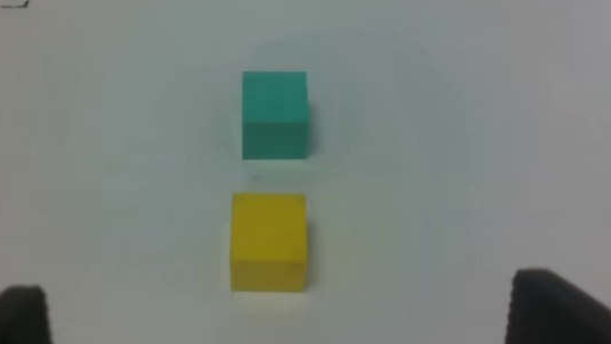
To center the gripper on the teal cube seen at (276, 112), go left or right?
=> right
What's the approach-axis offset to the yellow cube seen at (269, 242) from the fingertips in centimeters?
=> 21.1
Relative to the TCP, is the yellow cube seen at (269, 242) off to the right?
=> Yes.
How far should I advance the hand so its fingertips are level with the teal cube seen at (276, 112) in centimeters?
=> 28.6
